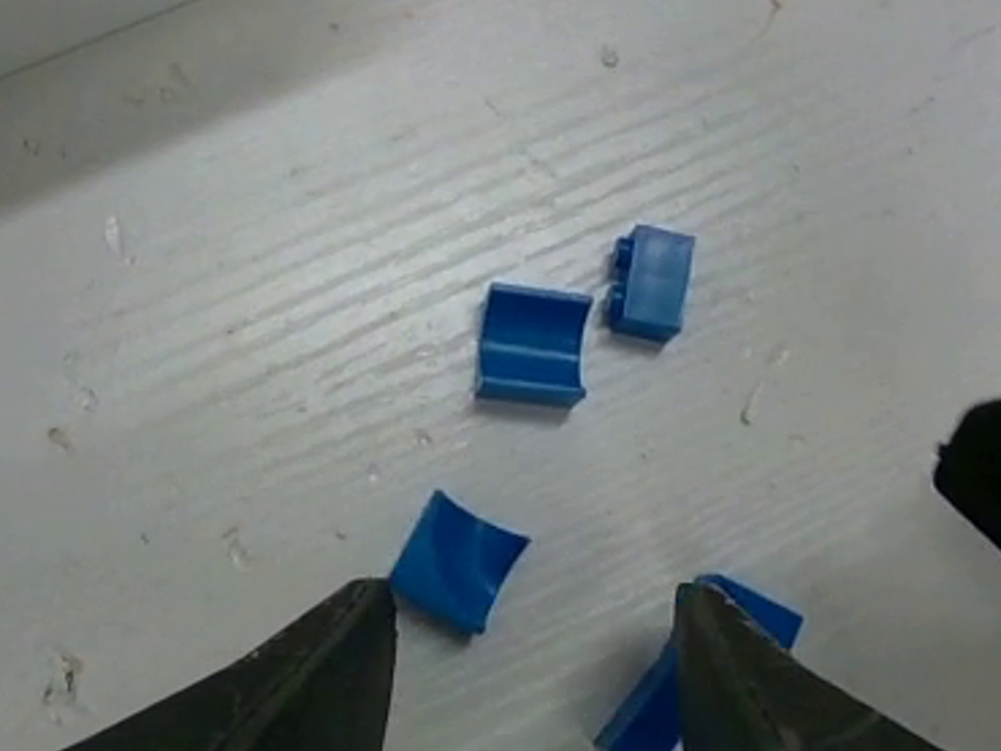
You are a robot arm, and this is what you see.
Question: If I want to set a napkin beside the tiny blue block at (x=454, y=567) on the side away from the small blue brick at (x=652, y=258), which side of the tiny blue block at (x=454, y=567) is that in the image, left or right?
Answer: left

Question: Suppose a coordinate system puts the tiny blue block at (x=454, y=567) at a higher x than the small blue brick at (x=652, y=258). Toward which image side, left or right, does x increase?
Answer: left

